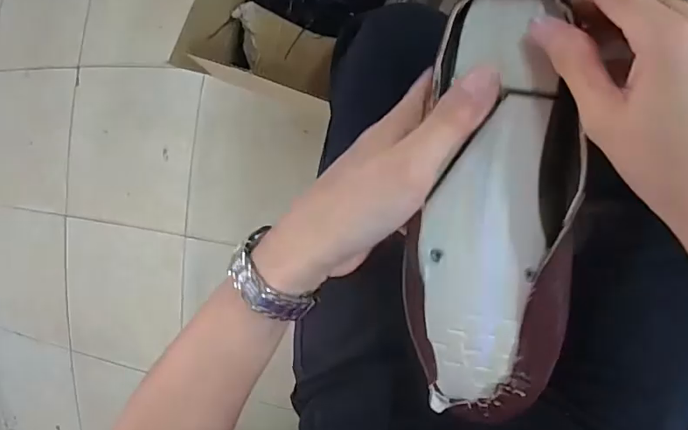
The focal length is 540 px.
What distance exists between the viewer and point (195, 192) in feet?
4.083

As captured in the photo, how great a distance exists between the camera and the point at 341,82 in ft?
1.337

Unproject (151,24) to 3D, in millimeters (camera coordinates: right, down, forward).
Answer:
(-491, -487, 1230)

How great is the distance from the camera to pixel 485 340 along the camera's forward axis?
263 mm

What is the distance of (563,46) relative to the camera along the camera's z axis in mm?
210

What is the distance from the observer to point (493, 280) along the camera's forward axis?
253 millimetres

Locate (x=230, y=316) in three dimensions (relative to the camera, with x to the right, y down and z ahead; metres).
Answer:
(-0.061, 0.051, 0.276)

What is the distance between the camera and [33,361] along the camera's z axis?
1.439 metres

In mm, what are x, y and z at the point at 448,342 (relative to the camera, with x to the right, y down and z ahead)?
(54, 66, 270)

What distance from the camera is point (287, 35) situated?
862 millimetres

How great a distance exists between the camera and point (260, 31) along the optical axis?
889mm

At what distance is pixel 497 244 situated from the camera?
0.823ft
